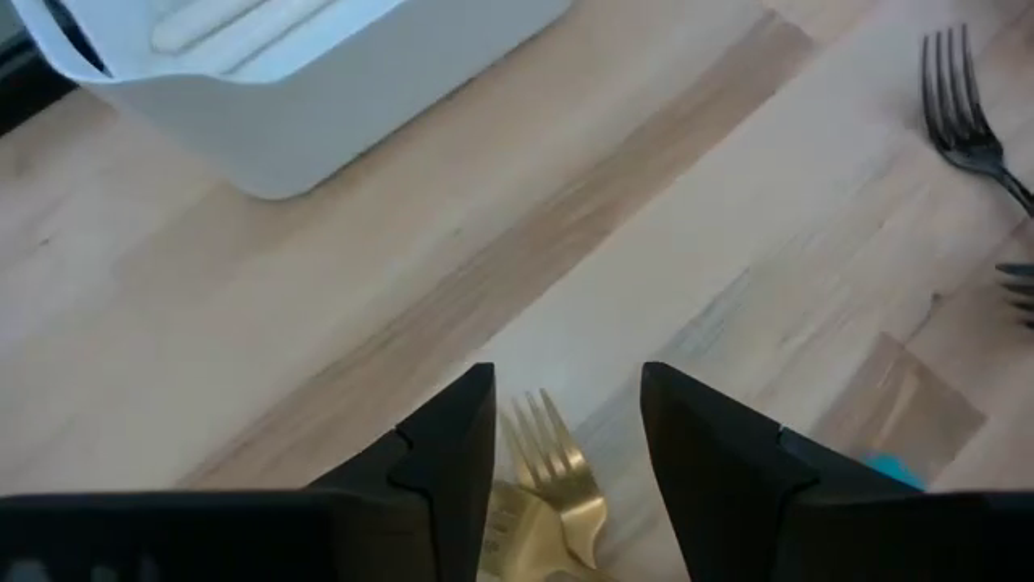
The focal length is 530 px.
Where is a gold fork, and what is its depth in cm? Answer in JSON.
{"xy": [554, 474], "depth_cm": 17.2}
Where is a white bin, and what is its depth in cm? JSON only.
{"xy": [281, 128], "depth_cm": 17.9}
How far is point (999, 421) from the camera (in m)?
0.169
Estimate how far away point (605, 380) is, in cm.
18.3
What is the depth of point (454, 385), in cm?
9.3
